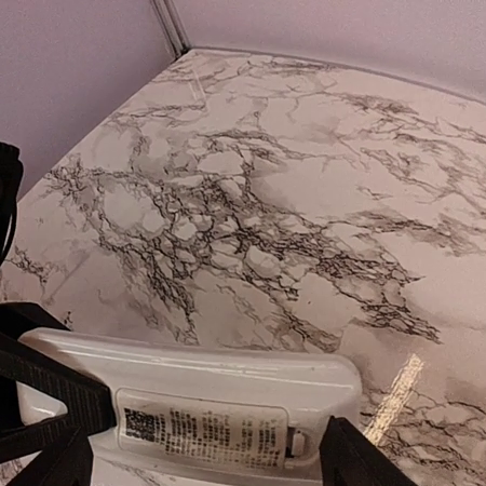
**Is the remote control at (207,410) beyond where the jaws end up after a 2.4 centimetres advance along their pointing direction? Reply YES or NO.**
NO.

